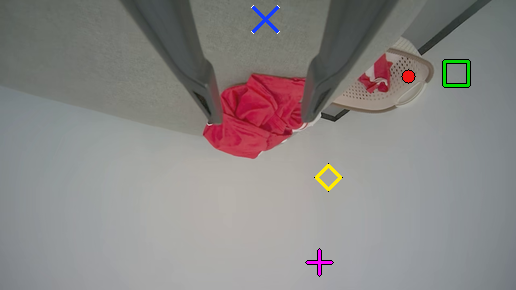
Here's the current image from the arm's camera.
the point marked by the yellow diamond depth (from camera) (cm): 80.9
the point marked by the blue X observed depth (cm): 24.7
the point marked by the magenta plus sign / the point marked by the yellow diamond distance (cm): 31.9
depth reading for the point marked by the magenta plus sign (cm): 63.1
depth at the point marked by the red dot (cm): 61.6
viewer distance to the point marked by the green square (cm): 50.6
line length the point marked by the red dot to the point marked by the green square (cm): 12.7
